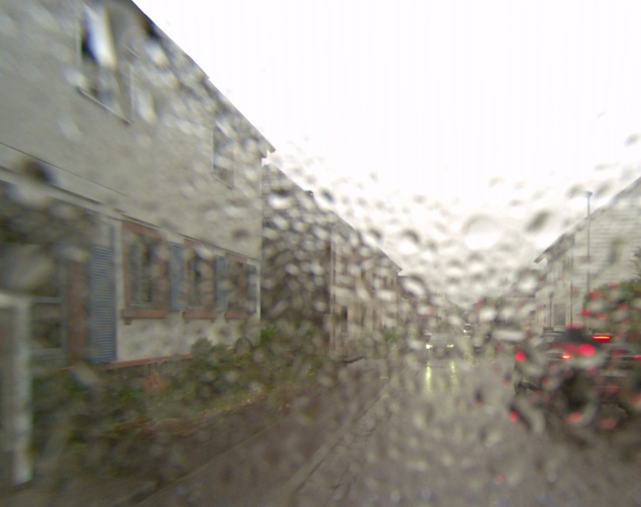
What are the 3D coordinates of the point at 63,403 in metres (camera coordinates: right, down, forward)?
(-3.31, 2.05, 6.18)

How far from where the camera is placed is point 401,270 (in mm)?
34753

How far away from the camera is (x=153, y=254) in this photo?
908 centimetres

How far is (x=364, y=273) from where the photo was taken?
82.4ft

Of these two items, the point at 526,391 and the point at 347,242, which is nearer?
the point at 526,391

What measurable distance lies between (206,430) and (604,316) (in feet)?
47.1

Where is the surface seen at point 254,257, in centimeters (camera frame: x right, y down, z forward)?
(-173, 18, 1280)

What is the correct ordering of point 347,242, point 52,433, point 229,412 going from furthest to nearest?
point 347,242
point 229,412
point 52,433

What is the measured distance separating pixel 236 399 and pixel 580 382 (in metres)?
6.07

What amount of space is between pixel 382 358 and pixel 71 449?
46.7ft

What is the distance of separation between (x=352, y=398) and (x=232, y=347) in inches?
140

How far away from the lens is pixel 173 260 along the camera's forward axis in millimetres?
9300

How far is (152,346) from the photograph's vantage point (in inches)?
340

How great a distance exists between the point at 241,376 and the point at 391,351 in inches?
494

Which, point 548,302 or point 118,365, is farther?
point 548,302

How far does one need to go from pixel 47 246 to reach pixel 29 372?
10.9ft

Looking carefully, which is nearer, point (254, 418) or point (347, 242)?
point (254, 418)

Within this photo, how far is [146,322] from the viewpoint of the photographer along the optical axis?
8.45 m

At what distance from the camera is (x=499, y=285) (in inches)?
1587

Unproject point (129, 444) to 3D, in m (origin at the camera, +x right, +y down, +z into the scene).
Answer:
(-2.05, 2.13, 4.85)

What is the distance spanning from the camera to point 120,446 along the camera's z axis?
4.78 m

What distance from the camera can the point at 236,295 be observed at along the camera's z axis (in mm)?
12098

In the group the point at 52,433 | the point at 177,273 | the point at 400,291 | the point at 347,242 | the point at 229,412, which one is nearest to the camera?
the point at 52,433
